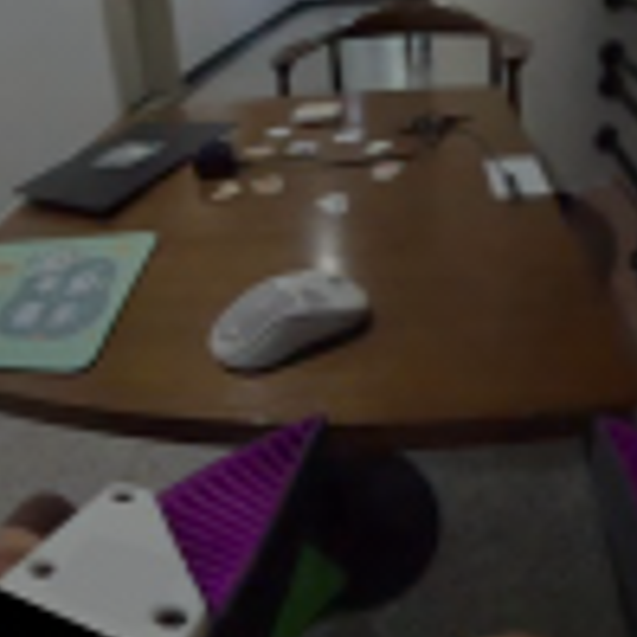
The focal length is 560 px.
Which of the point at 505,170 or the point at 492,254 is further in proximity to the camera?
the point at 505,170

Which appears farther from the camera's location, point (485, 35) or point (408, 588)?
point (485, 35)

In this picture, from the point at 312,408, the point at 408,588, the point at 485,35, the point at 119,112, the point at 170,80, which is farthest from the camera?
the point at 170,80

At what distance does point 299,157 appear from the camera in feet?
2.23

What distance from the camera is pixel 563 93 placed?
57.62 inches

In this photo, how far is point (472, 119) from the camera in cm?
71.9

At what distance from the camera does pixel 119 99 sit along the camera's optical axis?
9.668 feet

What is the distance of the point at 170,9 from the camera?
10.920 feet

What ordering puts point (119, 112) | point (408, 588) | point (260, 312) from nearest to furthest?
1. point (260, 312)
2. point (408, 588)
3. point (119, 112)

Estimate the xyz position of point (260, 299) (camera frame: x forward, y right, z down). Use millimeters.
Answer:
(395, -41, -13)

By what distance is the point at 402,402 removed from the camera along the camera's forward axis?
343 millimetres

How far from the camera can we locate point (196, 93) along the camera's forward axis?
3.74m

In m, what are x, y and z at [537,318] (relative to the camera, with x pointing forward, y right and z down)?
(0.382, 0.155, 0.003)

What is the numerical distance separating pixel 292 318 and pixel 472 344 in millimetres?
122

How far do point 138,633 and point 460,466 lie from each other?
1.04 meters

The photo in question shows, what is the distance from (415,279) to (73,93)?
2689 millimetres

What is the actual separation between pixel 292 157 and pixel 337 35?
2.894ft

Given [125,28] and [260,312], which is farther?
[125,28]

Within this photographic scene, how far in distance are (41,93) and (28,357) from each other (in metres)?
2.37

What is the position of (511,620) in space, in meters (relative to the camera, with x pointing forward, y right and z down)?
(0.771, 0.269, 0.499)

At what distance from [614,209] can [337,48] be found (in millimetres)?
916

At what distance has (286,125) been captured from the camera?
0.78 m

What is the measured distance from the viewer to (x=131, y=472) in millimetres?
1142
